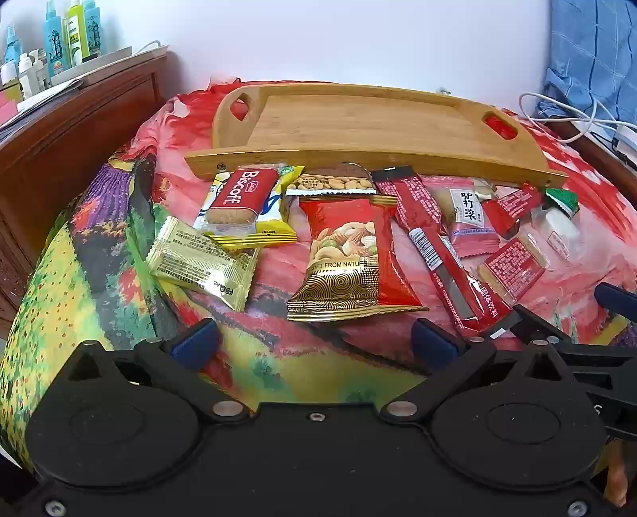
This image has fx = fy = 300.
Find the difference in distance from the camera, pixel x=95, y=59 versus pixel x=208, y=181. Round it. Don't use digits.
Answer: five centimetres
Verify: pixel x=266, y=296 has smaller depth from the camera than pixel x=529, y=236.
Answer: yes
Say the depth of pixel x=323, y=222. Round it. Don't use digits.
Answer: sixteen centimetres
